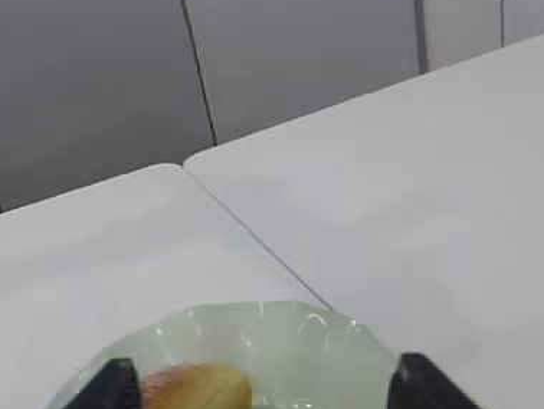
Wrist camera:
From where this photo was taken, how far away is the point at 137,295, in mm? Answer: The camera is 602 millimeters from the point at 137,295.
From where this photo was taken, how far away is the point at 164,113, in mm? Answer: The camera is 1293 millimeters from the point at 164,113.
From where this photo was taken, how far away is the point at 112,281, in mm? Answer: The camera is 630 millimeters from the point at 112,281.
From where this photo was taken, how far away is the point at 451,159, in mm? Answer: The camera is 734 millimeters from the point at 451,159.
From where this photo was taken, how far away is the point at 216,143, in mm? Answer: The camera is 1350 millimeters from the point at 216,143.
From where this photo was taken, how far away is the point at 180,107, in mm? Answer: The camera is 1302 millimeters from the point at 180,107.
